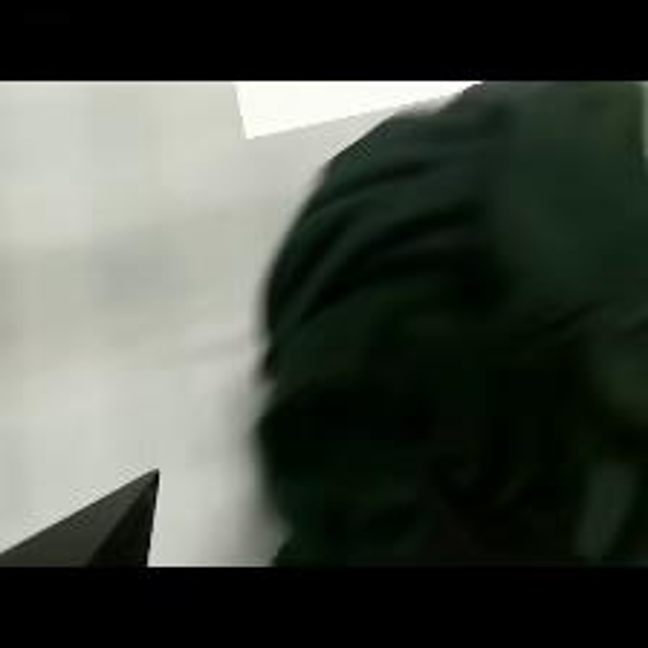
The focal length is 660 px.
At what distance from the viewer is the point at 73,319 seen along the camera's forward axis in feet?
1.10

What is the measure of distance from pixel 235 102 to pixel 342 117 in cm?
6.0

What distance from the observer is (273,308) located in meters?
0.33

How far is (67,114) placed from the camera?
0.36 m

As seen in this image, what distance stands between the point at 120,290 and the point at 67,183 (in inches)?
2.61

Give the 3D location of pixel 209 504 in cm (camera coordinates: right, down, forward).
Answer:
(-3.5, 7.0, 32.2)

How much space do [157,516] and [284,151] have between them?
0.20 metres

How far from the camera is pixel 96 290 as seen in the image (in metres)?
0.34

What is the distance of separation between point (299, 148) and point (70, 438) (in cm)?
19.5

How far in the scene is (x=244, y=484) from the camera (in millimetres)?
321

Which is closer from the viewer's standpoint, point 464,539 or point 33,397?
point 464,539

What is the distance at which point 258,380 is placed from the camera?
0.33 meters

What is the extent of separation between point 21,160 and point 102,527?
268 millimetres

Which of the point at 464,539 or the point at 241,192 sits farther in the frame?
the point at 241,192

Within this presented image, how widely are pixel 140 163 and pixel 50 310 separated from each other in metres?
0.09

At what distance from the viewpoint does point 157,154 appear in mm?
359

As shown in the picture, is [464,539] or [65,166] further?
[65,166]

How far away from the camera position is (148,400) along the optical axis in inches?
12.90

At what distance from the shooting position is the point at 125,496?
0.565 feet

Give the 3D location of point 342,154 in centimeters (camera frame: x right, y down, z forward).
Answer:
(3.2, -10.8, 34.9)

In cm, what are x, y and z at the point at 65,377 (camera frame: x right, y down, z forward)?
(-10.7, 0.9, 32.9)
